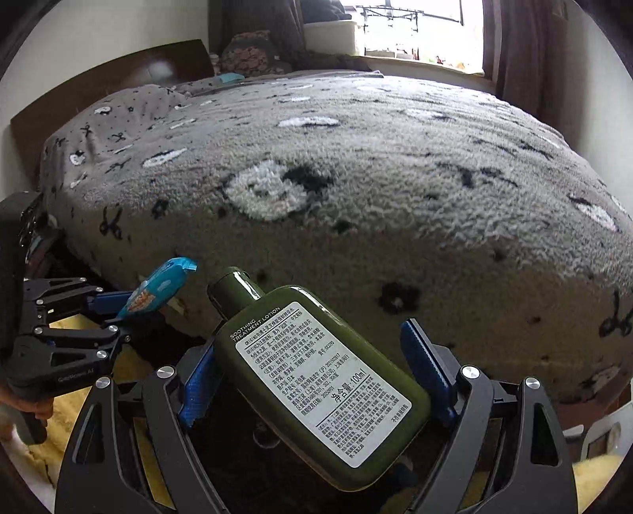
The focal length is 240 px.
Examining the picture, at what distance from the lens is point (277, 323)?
3.43 inches

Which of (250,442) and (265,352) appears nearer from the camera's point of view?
(265,352)

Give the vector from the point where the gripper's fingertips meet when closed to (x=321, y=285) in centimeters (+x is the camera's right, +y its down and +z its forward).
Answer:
(0.3, -1.9, 3.6)

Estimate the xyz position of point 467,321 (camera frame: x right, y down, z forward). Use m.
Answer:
(0.104, 0.042, 0.139)

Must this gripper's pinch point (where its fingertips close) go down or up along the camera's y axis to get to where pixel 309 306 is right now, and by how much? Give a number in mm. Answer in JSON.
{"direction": "up", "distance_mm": 19}

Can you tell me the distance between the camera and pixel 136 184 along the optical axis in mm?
256

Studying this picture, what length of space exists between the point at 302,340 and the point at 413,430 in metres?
0.051

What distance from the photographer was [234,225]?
0.596 feet

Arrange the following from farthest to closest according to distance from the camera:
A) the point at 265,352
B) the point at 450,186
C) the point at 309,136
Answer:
the point at 309,136, the point at 450,186, the point at 265,352

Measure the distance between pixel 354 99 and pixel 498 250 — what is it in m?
0.459

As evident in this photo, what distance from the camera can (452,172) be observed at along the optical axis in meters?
0.178

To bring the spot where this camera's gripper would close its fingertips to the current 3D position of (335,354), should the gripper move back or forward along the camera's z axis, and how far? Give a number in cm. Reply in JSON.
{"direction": "back", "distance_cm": 5.0}

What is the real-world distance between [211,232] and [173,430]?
16.5 cm

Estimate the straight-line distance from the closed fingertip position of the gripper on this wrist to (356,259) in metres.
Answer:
0.052

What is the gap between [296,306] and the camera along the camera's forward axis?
0.302 feet

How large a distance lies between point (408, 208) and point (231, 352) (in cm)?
13.8

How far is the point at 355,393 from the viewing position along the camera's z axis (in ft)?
0.230

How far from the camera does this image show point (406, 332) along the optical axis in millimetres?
102

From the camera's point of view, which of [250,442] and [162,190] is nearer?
[162,190]

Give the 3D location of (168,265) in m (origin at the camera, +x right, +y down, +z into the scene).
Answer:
(-0.103, 0.004, 0.148)

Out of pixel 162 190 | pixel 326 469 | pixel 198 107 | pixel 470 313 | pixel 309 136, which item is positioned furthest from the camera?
pixel 198 107

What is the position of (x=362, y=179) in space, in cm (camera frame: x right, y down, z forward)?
(3.6, -6.2, 17.8)

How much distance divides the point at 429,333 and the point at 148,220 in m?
0.285

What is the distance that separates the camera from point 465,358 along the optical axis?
0.512 feet

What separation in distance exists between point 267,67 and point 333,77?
2.828 feet

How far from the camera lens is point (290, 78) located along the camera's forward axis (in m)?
1.063

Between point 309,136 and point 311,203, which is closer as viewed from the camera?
point 311,203
